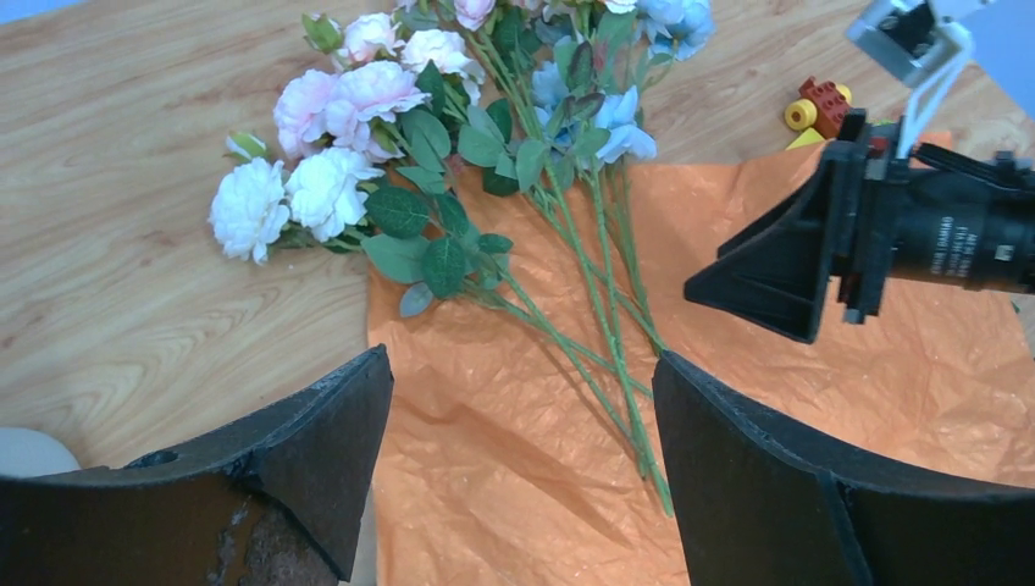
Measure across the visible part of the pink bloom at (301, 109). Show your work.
Real size ≈ 6.7 cm
Edge pixels: (291, 158), (310, 70)
Size in pixels = √((310 - 291)² + (158 - 70)²) = 90 px
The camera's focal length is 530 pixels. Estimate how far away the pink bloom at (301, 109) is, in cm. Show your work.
Distance from the camera = focal length × real size / size in pixels = 530 × 6.7 / 90 = 39.5 cm
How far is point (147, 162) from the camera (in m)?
0.41
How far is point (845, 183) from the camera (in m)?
0.23
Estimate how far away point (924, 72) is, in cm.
22.6
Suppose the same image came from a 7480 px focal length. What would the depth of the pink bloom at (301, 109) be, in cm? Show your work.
Distance from the camera = focal length × real size / size in pixels = 7480 × 6.7 / 90 = 556.8 cm
